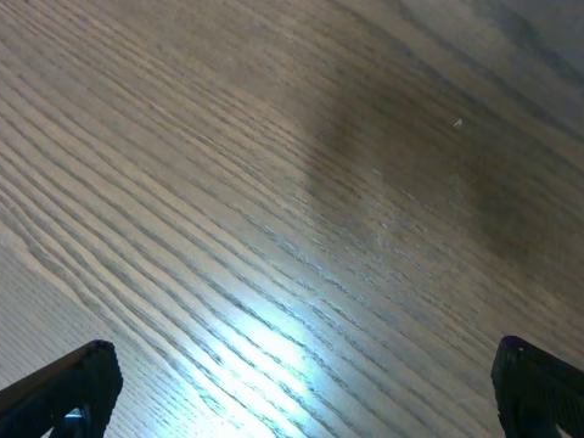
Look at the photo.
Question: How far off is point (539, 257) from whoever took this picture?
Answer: 17.2 cm.

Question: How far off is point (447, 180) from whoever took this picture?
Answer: 17.7 cm.

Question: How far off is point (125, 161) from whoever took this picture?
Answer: 20.6 cm.

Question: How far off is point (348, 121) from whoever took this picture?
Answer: 18.5 cm.

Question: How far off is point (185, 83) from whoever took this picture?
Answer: 19.9 cm.

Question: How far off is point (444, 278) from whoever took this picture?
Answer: 17.9 cm.

